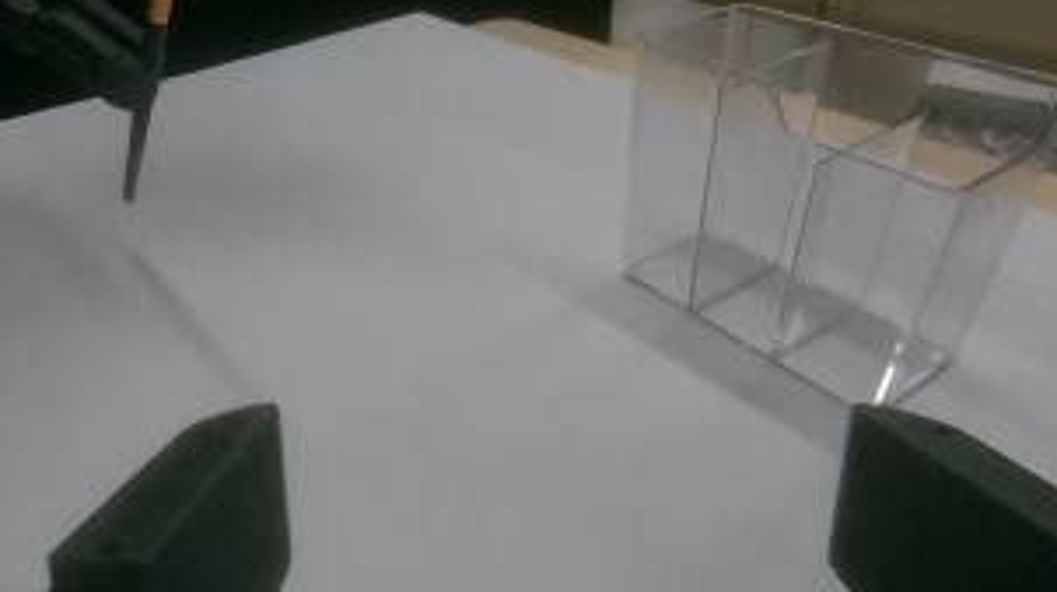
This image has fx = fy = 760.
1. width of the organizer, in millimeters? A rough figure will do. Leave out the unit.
133
